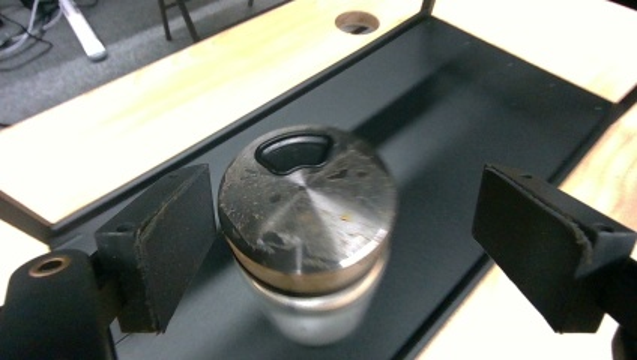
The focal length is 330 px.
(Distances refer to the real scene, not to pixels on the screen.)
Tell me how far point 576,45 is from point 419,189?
243mm

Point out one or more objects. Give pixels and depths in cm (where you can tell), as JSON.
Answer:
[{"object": "metal-lidded jar", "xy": [305, 218]}, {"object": "black shelf", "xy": [481, 90], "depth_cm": 27.0}]

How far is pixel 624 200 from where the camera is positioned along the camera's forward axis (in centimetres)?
20.9

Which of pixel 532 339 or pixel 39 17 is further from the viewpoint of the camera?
pixel 39 17

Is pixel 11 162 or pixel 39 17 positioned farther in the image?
pixel 39 17

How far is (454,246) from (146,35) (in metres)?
1.82

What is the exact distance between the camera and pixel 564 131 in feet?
0.80

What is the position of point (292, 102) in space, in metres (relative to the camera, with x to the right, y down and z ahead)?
(-0.022, -0.064, 0.268)

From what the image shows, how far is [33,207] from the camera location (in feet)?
0.75

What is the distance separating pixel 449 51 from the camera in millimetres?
303

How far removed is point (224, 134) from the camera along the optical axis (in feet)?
0.82

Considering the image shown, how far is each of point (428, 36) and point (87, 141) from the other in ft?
1.05

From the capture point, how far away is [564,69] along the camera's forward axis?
0.29 metres

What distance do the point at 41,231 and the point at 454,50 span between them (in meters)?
0.35

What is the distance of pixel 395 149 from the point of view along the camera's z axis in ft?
0.77

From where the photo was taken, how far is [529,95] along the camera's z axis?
26.7cm

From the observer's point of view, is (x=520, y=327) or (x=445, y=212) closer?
(x=520, y=327)

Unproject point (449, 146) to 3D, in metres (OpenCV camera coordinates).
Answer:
(0.095, -0.025, 0.235)
